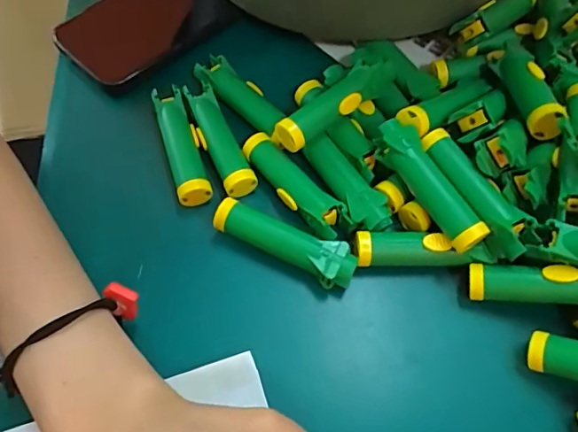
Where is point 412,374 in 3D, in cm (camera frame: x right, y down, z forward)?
(6.7, 8.5, 27.0)

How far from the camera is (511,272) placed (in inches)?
10.18

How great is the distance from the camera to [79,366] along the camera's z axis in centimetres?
20.9

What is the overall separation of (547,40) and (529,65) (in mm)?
40

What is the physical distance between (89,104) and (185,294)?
148mm

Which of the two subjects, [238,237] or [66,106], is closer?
[238,237]

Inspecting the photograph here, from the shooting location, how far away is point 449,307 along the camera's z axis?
0.274 meters

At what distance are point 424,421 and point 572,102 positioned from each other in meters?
0.189

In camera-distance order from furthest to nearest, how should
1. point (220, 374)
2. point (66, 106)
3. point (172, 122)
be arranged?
1. point (66, 106)
2. point (172, 122)
3. point (220, 374)

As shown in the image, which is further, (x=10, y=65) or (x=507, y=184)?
(x=10, y=65)

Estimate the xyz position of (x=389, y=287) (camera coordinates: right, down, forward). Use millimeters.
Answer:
(56, 40, 280)

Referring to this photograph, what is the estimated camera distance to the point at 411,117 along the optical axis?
0.926 feet

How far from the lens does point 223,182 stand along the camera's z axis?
290 mm

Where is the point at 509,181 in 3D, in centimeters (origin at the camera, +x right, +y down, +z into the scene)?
(11.8, -1.8, 26.8)

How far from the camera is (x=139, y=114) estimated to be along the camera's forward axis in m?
0.335

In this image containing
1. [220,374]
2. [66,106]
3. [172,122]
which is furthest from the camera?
[66,106]

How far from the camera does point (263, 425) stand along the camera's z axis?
7.28 inches

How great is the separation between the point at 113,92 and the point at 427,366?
0.260 meters

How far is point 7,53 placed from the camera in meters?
0.673

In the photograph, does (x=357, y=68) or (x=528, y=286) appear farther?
(x=357, y=68)

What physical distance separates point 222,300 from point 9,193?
12.6cm

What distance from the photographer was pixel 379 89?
305 millimetres

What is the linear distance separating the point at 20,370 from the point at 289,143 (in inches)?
6.81
